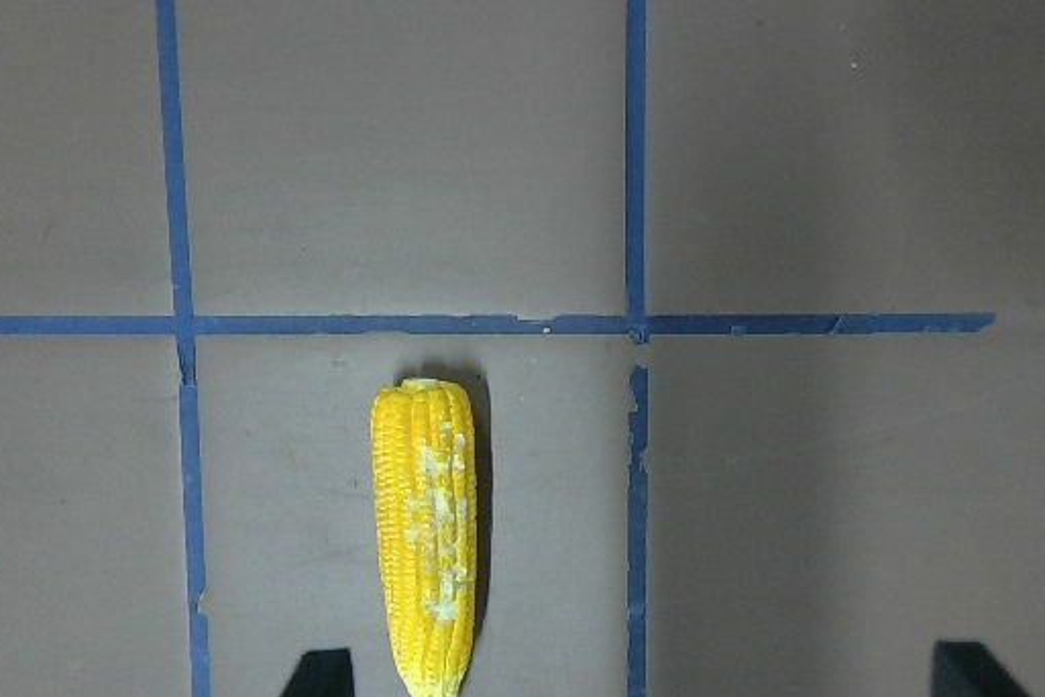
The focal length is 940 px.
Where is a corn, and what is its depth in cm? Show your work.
Position in the image: (422, 429)
Edge pixels: (379, 556), (474, 551)
Size in pixels = √((474 - 379)² + (556 - 551)²) = 95 px
Physical size ≈ 4.7 cm
Distance = focal length · physical size / size in pixels = 940 · 4.7 / 95 = 46.5 cm
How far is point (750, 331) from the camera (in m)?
0.493
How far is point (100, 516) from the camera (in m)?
0.513
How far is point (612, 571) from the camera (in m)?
0.510
